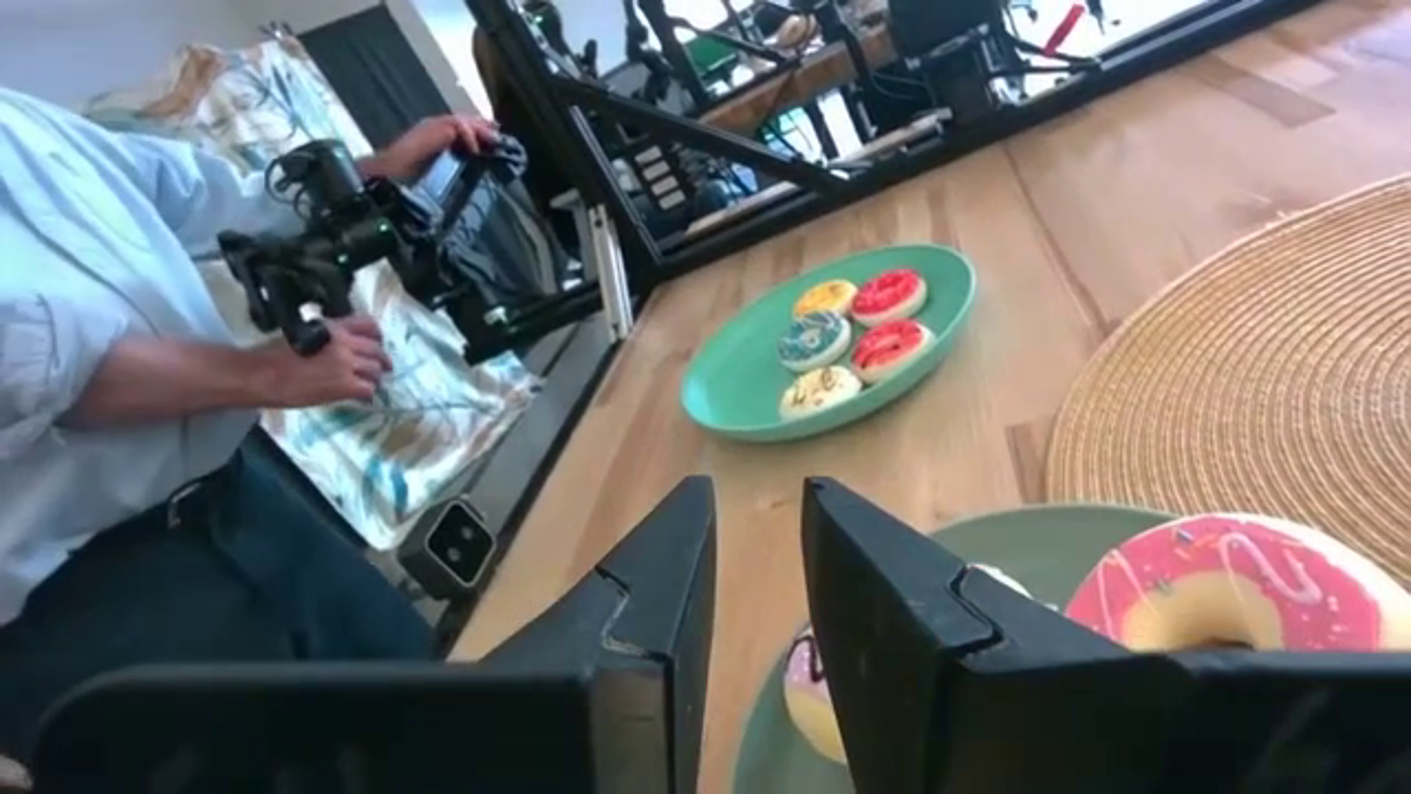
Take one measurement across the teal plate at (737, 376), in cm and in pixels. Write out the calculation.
Real size ≈ 19.3 cm
Edge pixels: (688, 411), (973, 282)
Size in the image = √((973 - 688)² + (411 - 282)²) = 313 px
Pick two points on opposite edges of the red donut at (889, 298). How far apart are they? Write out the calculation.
Real size ≈ 4.7 cm
Edge pixels: (852, 306), (925, 286)
Size in the image = √((925 - 852)² + (306 - 286)²) = 76 px
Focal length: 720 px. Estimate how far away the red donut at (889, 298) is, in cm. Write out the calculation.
Distance from the camera = focal length × real size / size in the image = 720 × 4.7 / 76 = 44.5 cm
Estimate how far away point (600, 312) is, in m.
0.822
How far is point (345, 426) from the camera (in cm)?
269.4
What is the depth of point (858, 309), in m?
0.469
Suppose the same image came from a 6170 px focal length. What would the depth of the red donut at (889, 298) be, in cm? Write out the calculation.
Distance from the camera = focal length × real size / size in the image = 6170 × 4.7 / 76 = 381.6 cm
